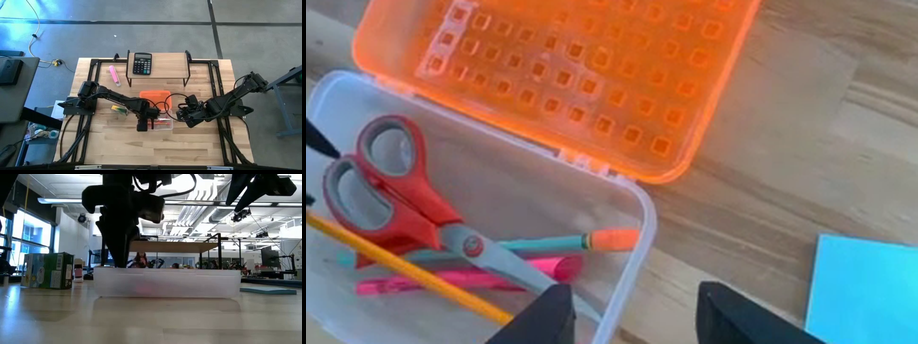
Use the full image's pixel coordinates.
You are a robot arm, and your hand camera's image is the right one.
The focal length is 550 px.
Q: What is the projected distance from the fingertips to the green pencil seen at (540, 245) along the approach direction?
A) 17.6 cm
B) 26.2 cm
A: A
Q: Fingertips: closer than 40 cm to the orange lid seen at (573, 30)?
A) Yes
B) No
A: A
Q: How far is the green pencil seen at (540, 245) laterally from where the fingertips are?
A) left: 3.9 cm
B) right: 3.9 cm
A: A
